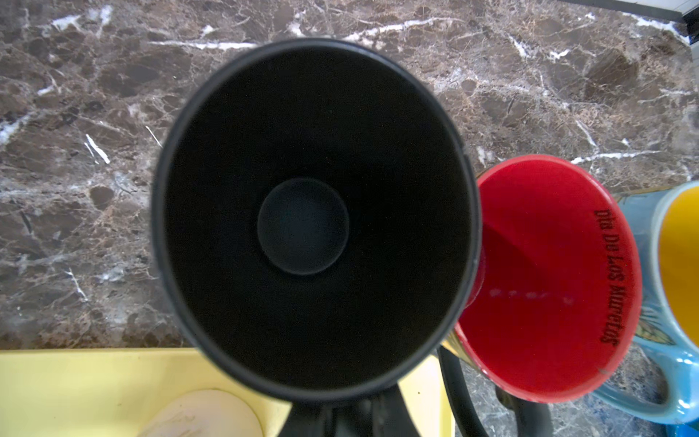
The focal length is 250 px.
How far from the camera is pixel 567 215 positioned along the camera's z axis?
139 millimetres

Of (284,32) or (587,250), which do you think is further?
(284,32)

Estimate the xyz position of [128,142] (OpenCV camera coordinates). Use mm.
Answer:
(-173, -54, 191)

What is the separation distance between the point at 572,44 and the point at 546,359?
32.5 cm

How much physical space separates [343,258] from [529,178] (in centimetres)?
11.0

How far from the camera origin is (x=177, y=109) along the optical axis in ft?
0.66

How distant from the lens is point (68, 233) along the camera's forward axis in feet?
0.59

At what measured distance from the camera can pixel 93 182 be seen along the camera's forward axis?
185 millimetres

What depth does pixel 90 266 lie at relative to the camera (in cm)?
17.8

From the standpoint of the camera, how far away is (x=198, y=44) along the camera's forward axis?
20.8cm

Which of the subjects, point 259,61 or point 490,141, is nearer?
point 259,61

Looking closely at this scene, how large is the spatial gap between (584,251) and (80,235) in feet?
1.09

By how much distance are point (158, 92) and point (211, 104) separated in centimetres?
19.4

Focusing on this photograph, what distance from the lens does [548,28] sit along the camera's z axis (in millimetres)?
270

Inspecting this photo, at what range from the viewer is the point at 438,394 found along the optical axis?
0.20m

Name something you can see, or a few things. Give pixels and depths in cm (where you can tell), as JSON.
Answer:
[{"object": "blue mug", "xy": [677, 265]}, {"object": "red-lined mug", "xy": [548, 276], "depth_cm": 15.8}, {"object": "yellow tray", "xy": [75, 393], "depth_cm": 16.7}]

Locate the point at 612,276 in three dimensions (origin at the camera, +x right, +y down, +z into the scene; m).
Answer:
(0.137, 0.029, 0.127)

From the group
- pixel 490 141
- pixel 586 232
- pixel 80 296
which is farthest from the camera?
pixel 490 141
